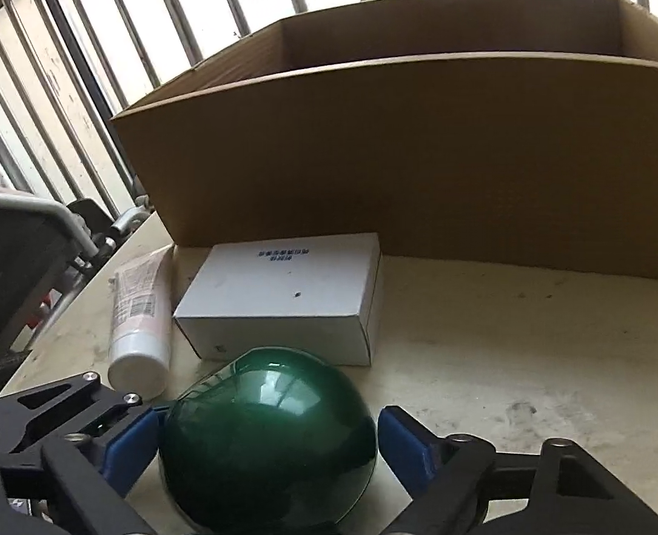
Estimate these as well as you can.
Can you tell how far the spot at (164, 37) is from the camera (millimetres)?
=> 796 millimeters
Of the spot at (41, 67) and the spot at (457, 9), which has the smaller depth?
=> the spot at (457, 9)
I'm trying to figure out if the spot at (35, 218) or the spot at (161, 167) is closer to the camera. Which?
=> the spot at (161, 167)
